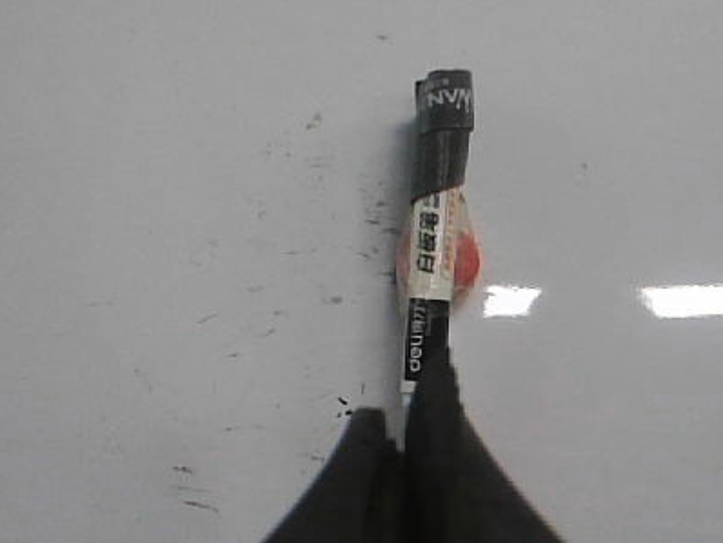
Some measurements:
the black marker near column 438, row 226 depth estimate: 267 millimetres.
pixel column 91, row 513 depth (from camera): 328 millimetres.
dist the black marker near column 438, row 226 to pixel column 316, row 113: 91 millimetres.
camera range to pixel column 326, row 46: 338 millimetres.
